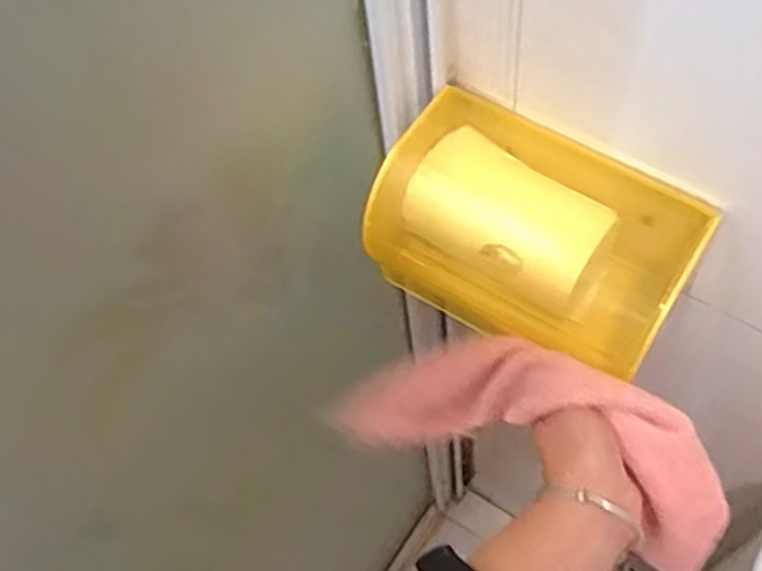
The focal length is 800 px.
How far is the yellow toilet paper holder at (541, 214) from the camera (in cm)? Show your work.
Opposite edges: (381, 166), (673, 304)
Real size ≈ 21.9 cm
Size in pixels = √((673 - 381)² + (304 - 166)²) = 323 px
Depth = focal length · real size / size in pixels = 800 · 21.9 / 323 = 54.2 cm
